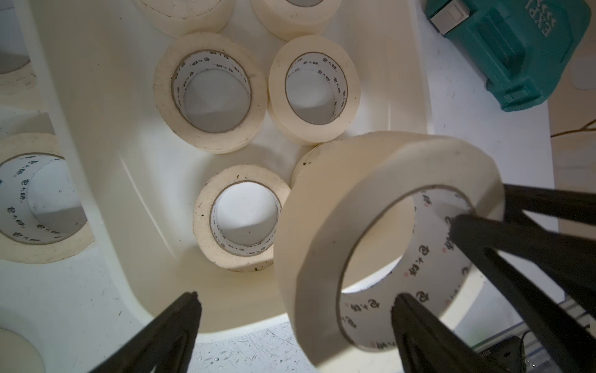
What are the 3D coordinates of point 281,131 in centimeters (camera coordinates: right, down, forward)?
(-2.0, -6.5, 26.3)

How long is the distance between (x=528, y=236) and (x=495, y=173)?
2.9 centimetres

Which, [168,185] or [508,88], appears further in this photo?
[508,88]

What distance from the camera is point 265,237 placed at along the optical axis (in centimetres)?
26.9

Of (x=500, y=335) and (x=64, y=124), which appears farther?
(x=500, y=335)

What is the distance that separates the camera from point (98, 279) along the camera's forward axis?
23.3cm

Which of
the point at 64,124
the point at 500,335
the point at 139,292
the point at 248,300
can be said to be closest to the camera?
the point at 64,124

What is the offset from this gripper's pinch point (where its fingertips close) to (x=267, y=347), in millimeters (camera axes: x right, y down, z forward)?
(-40, 154, 186)

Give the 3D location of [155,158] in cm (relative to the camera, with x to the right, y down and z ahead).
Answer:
(-16.3, -2.9, 24.0)

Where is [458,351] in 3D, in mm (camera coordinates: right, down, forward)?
(48, 46, 62)

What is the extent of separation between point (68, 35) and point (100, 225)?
146mm

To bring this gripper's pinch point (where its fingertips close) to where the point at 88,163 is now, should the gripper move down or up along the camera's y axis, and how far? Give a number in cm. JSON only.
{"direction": "up", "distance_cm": 6.6}

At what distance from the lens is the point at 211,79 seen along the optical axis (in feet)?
0.823

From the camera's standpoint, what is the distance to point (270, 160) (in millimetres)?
271

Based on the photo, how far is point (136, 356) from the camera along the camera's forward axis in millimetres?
60

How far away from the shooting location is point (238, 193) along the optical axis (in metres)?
0.263

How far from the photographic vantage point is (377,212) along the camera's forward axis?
8.1 cm

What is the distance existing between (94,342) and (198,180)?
0.667 ft

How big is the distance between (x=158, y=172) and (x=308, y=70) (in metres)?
0.222

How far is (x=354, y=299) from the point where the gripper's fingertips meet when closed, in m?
0.053

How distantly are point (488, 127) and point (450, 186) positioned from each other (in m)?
0.388

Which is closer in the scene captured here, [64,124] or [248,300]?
[64,124]

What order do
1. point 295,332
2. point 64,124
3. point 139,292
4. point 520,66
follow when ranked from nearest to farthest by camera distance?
1. point 295,332
2. point 64,124
3. point 139,292
4. point 520,66

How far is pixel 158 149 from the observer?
9.44 inches

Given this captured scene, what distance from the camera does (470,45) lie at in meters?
0.318

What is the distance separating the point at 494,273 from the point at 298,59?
0.246 metres

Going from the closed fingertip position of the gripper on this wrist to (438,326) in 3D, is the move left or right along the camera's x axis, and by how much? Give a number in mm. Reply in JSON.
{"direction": "right", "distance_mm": 49}
